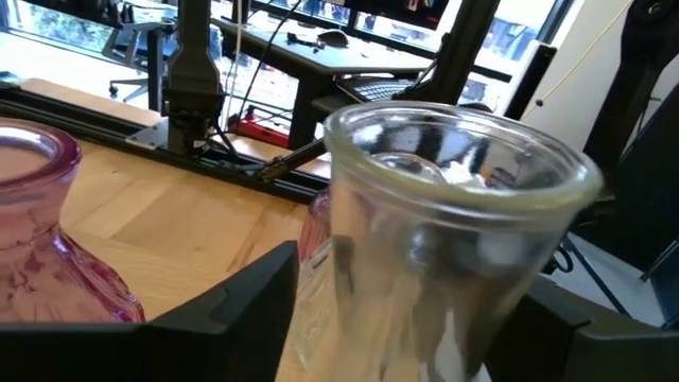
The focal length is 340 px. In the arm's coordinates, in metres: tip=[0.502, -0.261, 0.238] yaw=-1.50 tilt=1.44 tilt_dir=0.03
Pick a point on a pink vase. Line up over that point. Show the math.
Pink vase: at (59, 287)
Going straight down, the gripper lands at: (374, 254)
Gap right in the picture ≈ -0.085 m
Gap up in the picture ≈ -0.018 m
Picture right, in the arm's axes = (cos(yaw), sin(yaw)) = (cos(-1.50), sin(-1.50)) = (0.071, -0.997)
Picture up, in the arm's axes = (-sin(yaw), cos(yaw)) = (0.997, 0.071)
Move = gap right * picture right + gap up * picture up = -0.085 * (0.071, -0.997) + (-0.018) * (0.997, 0.071) = (-0.024, 0.083) m
New position = tip + move = (0.502, -0.261) + (-0.024, 0.083) = (0.478, -0.178) m
Length of the move = sqrt((-0.024)^2 + 0.083^2) = 0.086 m
Lined up already (within 0.02 m)? 0.086 >= 0.02, so no
